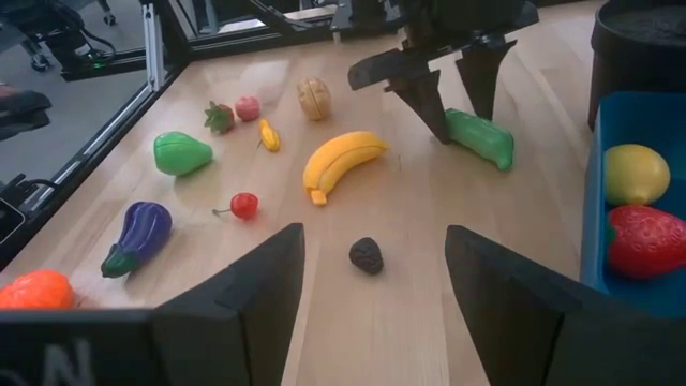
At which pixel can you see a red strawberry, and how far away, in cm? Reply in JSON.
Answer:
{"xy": [649, 241], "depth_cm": 20.0}

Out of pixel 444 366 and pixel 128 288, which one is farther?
pixel 128 288

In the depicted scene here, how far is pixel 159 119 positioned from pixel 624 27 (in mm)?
563

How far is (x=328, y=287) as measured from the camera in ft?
0.863

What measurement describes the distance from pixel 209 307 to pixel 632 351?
6.2 cm

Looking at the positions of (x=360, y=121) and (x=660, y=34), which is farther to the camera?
(x=360, y=121)

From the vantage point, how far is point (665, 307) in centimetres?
20.6

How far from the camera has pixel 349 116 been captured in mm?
426

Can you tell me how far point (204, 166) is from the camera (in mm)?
409

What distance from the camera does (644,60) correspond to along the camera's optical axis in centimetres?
24.0

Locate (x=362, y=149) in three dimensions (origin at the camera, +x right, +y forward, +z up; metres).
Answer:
(0.020, 0.337, 0.041)

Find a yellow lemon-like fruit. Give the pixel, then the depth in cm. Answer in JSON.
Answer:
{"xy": [635, 174], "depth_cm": 23.4}

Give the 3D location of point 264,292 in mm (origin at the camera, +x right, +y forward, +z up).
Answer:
(-15, 67, -19)

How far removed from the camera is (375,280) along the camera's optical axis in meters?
0.260

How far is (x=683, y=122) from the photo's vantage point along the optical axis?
0.246 meters

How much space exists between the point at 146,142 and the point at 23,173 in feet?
0.448

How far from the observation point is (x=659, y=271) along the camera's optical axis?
0.660 feet

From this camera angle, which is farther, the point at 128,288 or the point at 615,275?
the point at 128,288

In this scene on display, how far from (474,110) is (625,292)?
20.8cm
